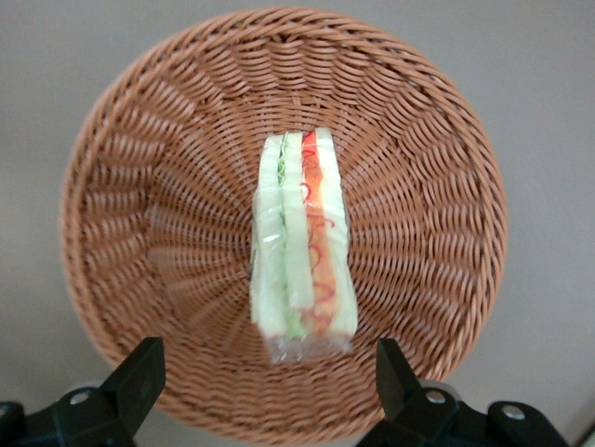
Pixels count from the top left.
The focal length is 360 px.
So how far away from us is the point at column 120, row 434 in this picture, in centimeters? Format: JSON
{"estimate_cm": 8.4}

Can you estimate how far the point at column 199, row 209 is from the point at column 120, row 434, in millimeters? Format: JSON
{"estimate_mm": 201}

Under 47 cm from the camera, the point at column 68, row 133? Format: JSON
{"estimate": true}

